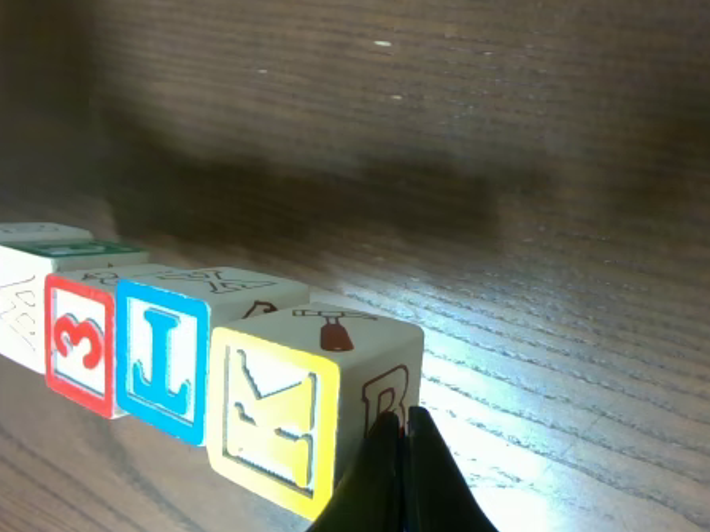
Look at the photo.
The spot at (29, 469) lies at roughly 249mm from the camera.
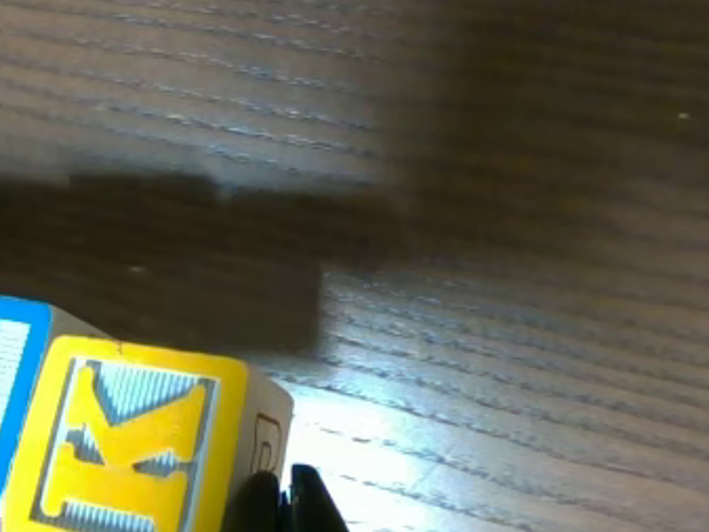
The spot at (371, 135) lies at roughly 120mm from the camera.
